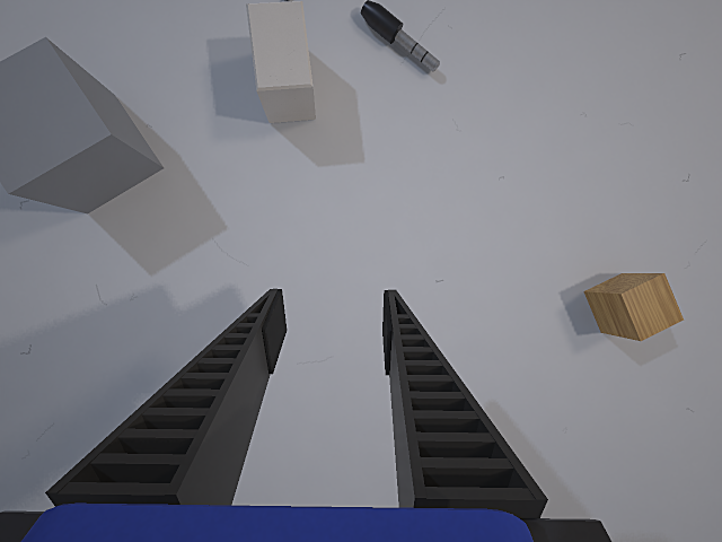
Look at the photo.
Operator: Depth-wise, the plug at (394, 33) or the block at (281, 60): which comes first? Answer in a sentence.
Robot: Checking the plug at (394, 33) against the block at (281, 60), the one with less depth is the block.
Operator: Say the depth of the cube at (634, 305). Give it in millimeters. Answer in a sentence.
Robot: The distance from the camera to the cube at (634, 305) is 188 mm.
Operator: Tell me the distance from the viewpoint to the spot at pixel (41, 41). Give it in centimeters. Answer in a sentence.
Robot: The range from the camera to the spot at pixel (41, 41) is 14.5 cm.
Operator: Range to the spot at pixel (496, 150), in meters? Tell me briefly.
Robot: The depth of the spot at pixel (496, 150) is 0.211 m.
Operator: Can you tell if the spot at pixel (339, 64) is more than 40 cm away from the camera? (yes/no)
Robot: No.
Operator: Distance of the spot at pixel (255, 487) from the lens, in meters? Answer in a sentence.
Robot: The spot at pixel (255, 487) is at a depth of 0.197 m.
